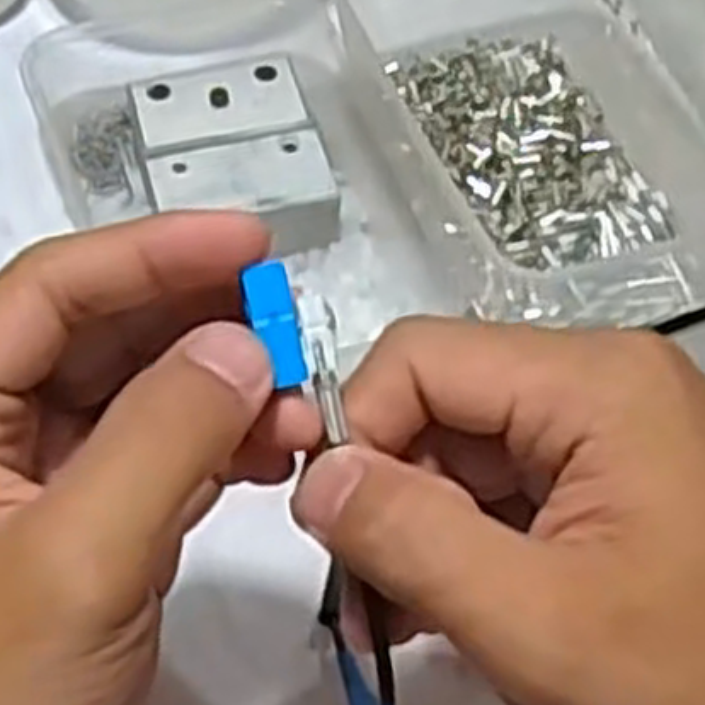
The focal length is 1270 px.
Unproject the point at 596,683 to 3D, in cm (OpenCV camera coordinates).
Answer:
(4.2, 5.7, 23.0)

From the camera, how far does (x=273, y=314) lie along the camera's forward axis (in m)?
0.25

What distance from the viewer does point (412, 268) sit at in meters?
0.45

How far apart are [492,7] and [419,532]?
1.109 ft

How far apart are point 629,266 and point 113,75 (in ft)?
0.71

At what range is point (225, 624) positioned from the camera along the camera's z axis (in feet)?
1.25

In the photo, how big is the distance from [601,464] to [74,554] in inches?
3.86

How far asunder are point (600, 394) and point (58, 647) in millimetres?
110

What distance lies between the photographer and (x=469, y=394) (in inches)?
10.07

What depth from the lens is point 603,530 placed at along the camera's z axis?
0.782 feet

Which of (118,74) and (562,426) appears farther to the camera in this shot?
(118,74)

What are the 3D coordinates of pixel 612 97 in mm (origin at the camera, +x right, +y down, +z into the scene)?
(102, -100, 503)

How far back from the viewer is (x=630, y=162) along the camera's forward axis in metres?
0.48

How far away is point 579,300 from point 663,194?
65mm

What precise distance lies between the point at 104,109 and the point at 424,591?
1.009ft

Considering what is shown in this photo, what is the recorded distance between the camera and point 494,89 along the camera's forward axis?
0.49m

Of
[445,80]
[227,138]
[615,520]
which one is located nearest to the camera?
[615,520]

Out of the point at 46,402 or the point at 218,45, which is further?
the point at 218,45

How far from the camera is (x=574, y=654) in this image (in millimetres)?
229

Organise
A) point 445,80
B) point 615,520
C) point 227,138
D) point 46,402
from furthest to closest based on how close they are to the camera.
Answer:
point 445,80
point 227,138
point 46,402
point 615,520

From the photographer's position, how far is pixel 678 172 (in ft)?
1.58

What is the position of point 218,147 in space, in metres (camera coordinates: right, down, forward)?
(-0.047, -0.072, 0.443)

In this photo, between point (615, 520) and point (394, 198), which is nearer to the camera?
point (615, 520)
